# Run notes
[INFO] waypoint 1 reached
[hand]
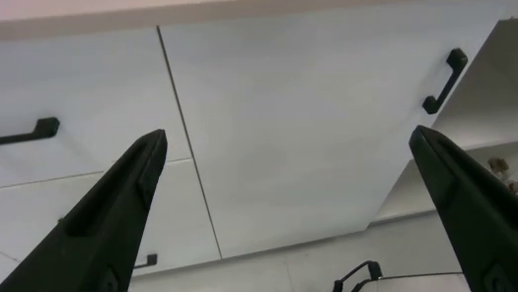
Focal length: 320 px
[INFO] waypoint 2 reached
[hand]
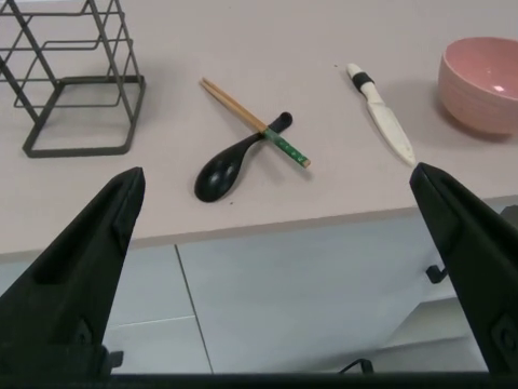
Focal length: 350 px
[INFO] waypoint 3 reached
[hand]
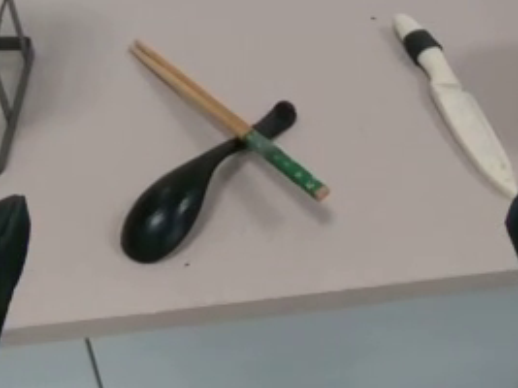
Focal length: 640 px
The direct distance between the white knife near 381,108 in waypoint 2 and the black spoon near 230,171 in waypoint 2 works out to 22.8 centimeters.
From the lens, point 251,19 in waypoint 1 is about 31.0 centimeters away.
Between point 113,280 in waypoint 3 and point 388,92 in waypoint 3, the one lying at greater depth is point 388,92 in waypoint 3.
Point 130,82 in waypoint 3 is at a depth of 48.2 centimeters.
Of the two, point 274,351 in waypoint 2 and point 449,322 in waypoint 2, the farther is point 449,322 in waypoint 2.
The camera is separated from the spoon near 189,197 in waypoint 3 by 35.4 centimeters.
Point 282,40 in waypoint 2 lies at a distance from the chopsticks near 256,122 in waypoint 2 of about 27.0 centimeters.
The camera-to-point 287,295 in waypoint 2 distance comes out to 48.9 centimeters.
